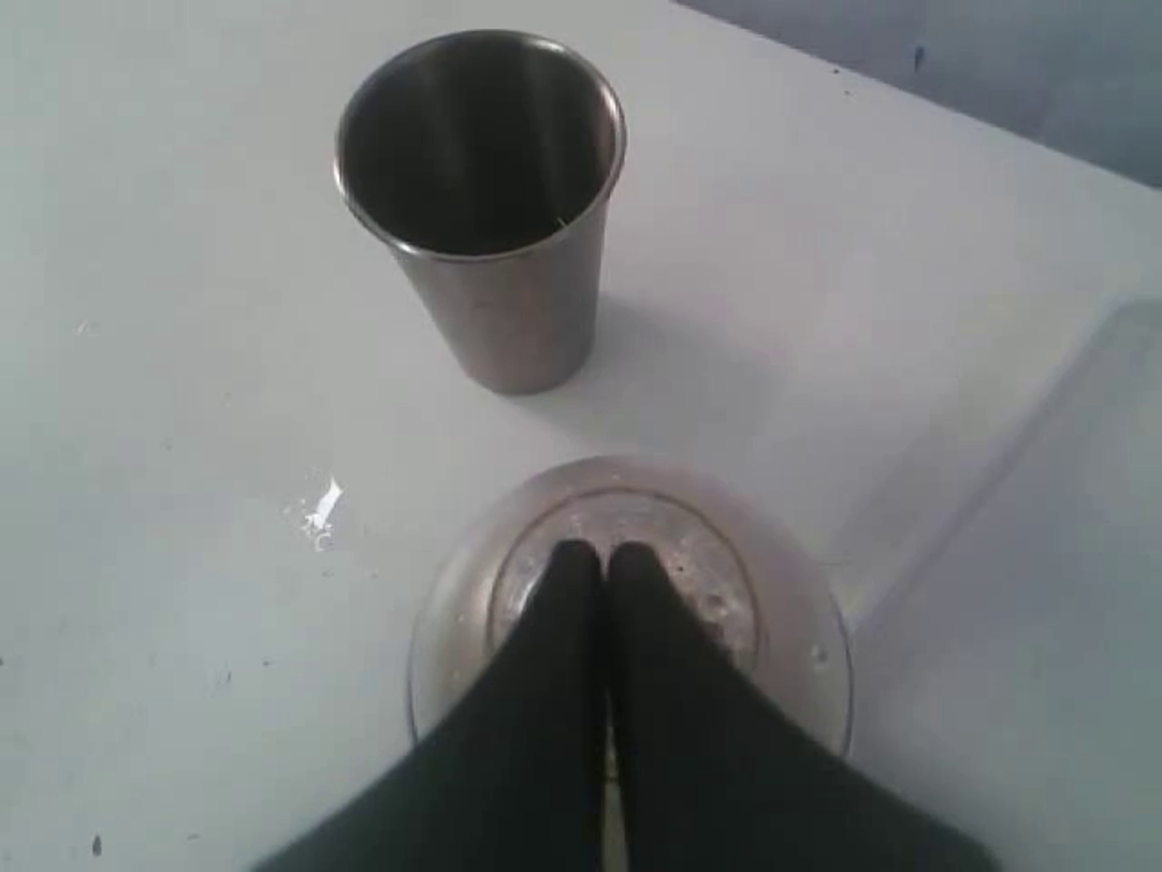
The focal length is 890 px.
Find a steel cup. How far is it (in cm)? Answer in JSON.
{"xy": [483, 200], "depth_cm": 35.2}
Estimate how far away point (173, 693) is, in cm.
33.0
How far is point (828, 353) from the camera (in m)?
0.378
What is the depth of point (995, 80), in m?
0.450
